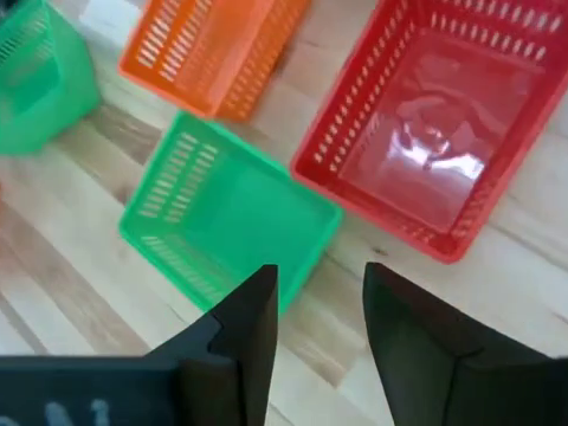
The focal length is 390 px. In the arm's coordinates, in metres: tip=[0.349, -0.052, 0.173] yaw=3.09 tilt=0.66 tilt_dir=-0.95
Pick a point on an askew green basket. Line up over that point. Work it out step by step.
Askew green basket: pixel (221, 218)
Going straight down, the gripper lands at: (409, 273)
Error right in the picture ≈ -0.158 m
Error up in the picture ≈ 0.047 m
Picture right, in the arm's axes = (cos(yaw), sin(yaw)) = (cos(3.09), sin(3.09)) = (-0.999, 0.052)
Picture up, in the arm's axes = (-sin(yaw), cos(yaw)) = (-0.052, -0.999)
Move = error right × picture right + error up × picture up = -0.158 × (-0.999, 0.052) + 0.047 × (-0.052, -0.999) = (0.155, -0.055) m
Target = tip + move = (0.349, -0.052) + (0.155, -0.055) = (0.504, -0.107) m
Length of the move = √(0.155² + (-0.055)²) = 0.164 m
Lined up before moving (within 0.02 m)? 0.164 ≥ 0.02, so no
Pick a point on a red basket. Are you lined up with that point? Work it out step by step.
Red basket: pixel (454, 78)
Going straight down, the gripper lands at: (409, 273)
Error right in the picture ≈ 0.038 m
Error up in the picture ≈ 0.140 m
Picture right, in the arm's axes = (cos(yaw), sin(yaw)) = (cos(3.09), sin(3.09)) = (-0.999, 0.052)
Picture up, in the arm's axes = (-sin(yaw), cos(yaw)) = (-0.052, -0.999)
Move = error right × picture right + error up × picture up = 0.038 × (-0.999, 0.052) + 0.140 × (-0.052, -0.999) = (-0.045, -0.138) m
Target = tip + move = (0.349, -0.052) + (-0.045, -0.138) = (0.304, -0.190) m
Length of the move = √((-0.045)² + (-0.138)²) = 0.145 m
Lined up (within 0.02 m)? 0.145 ≥ 0.02, so no
